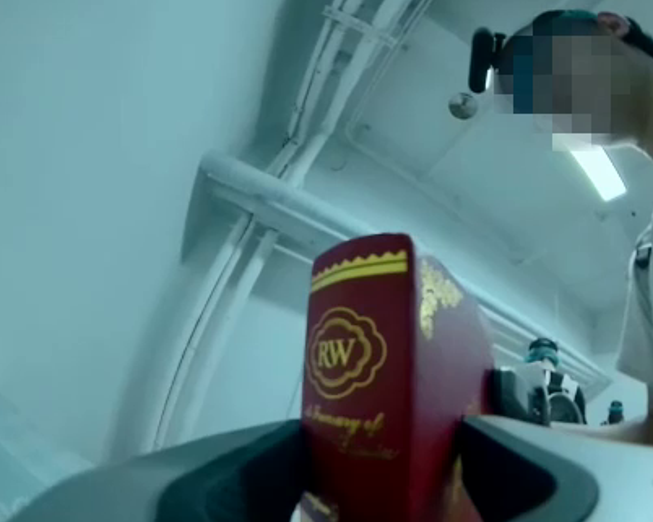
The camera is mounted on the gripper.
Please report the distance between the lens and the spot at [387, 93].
6.4 feet.
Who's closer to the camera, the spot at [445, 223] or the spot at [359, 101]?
The spot at [359, 101], by the look of it.
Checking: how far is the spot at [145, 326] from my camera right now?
Looks like 4.8 feet.
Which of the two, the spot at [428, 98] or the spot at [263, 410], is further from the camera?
The spot at [428, 98] is the farther one.
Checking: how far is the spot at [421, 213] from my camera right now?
About 8.2 feet.
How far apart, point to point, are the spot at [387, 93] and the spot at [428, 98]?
Estimated: 1.1 feet.
